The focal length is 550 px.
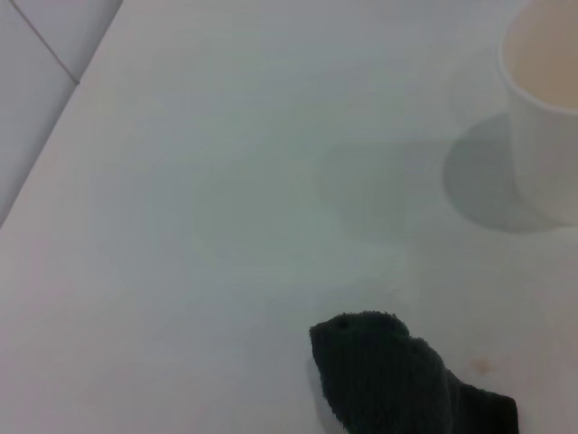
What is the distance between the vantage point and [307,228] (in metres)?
0.287

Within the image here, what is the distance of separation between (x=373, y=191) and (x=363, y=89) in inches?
3.00

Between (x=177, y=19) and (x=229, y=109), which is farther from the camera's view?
(x=177, y=19)

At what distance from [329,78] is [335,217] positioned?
10.6cm

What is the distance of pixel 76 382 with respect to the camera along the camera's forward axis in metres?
0.277

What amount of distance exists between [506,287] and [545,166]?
5.5cm

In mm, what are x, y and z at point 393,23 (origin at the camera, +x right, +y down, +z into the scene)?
(71, -126, 356)

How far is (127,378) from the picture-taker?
10.60 inches

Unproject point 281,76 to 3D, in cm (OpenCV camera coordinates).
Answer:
(-0.1, -9.3, 36.0)

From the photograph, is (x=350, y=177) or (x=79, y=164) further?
(x=79, y=164)

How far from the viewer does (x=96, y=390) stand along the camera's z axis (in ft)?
0.888

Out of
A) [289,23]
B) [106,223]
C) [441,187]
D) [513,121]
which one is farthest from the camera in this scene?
[289,23]

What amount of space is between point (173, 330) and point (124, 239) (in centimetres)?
7.3

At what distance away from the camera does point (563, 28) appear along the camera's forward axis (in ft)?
0.730

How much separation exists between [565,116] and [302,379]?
14.7 cm

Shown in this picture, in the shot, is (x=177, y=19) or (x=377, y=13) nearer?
(x=377, y=13)

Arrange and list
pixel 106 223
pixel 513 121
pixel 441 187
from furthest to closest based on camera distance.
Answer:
1. pixel 106 223
2. pixel 441 187
3. pixel 513 121

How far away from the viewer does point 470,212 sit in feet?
0.870

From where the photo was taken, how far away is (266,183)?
1.025 ft

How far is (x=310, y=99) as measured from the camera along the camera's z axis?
0.340 meters

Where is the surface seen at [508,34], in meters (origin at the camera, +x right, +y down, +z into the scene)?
(0.087, -0.071, 0.215)

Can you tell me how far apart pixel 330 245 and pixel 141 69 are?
8.73 inches

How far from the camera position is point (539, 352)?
8.74 inches
